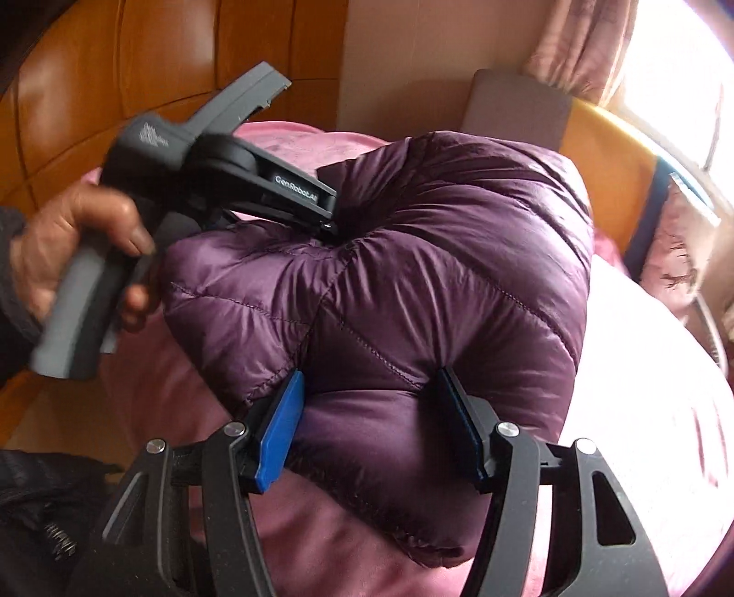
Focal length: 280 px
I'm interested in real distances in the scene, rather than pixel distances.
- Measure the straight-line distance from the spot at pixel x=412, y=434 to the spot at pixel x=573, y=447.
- 5.8 centimetres
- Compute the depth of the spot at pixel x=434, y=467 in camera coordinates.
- 8.5 centimetres
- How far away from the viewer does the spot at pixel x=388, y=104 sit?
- 115.6 centimetres
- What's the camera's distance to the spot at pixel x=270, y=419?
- 8.2 centimetres
